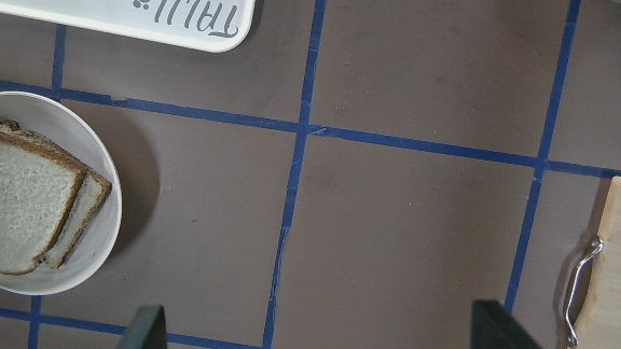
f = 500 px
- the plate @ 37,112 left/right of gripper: left
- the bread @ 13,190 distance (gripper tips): 405 millimeters
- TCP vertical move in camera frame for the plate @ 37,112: up
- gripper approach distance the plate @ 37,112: 334 millimeters
